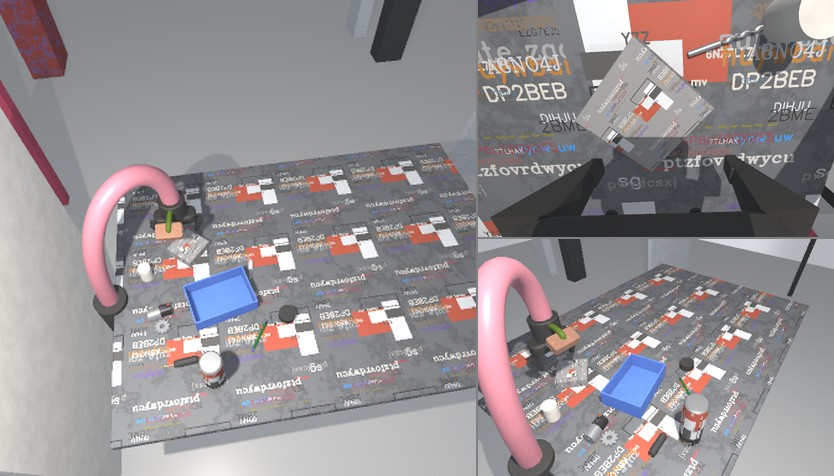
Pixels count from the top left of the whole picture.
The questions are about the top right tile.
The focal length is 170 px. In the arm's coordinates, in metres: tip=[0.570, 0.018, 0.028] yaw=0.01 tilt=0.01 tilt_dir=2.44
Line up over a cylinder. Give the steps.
Cylinder: at (813, 9)
Going straight down, the gripper lands at: (666, 141)
Gap right in the picture ~ 0.095 m
Gap up in the picture ~ 0.100 m
Picture right, in the arm's axes = (cos(yaw), sin(yaw)) = (cos(0.01), sin(0.01)) = (1.000, 0.010)
Picture up, in the arm's axes = (-sin(yaw), cos(yaw)) = (-0.010, 1.000)
Move = gap right * picture right + gap up * picture up = 0.095 * (1.000, 0.010) + 0.100 * (-0.010, 1.000) = (0.094, 0.101) m
Goal = tip + move = (0.570, 0.018) + (0.094, 0.101) = (0.664, 0.119) m
Distance to move = sqrt(0.094**2 + 0.101**2) = 0.138 m
Lined up to begin with (within 0.02 m)? 0.138 >= 0.02, so no
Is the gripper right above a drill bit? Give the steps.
Drill bit: at (725, 41)
Going straight down, the gripper lands at: (666, 141)
Gap right in the picture ~ 0.055 m
Gap up in the picture ~ 0.086 m
Picture right, in the arm's axes = (cos(yaw), sin(yaw)) = (cos(0.01), sin(0.01)) = (1.000, 0.010)
Picture up, in the arm's axes = (-sin(yaw), cos(yaw)) = (-0.010, 1.000)
Move = gap right * picture right + gap up * picture up = 0.055 * (1.000, 0.010) + 0.086 * (-0.010, 1.000) = (0.054, 0.087) m
Goal = tip + move = (0.570, 0.018) + (0.054, 0.087) = (0.624, 0.105) m
Distance to move = sqrt(0.054**2 + 0.087**2) = 0.102 m
Lined up (within 0.02 m)? 0.102 >= 0.02, so no
